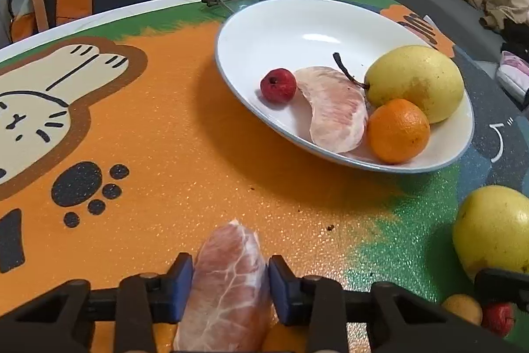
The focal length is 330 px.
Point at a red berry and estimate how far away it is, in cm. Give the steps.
Location: (278, 84)
Edge pixels: (274, 69), (282, 105)
Span in the image = √((282 - 274)² + (105 - 69)²) = 37 px
Physical span ≈ 2.5 cm
Depth = focal length · physical span / span in the image = 330 · 2.5 / 37 = 22.3 cm
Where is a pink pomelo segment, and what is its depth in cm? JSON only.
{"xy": [229, 289], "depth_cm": 13.2}
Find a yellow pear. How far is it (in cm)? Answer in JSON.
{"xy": [417, 82], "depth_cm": 18.2}
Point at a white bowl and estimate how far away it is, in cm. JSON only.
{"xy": [279, 25], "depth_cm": 25.9}
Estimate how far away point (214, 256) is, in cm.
14.9
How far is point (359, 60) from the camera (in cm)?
26.6
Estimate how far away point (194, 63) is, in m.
0.264
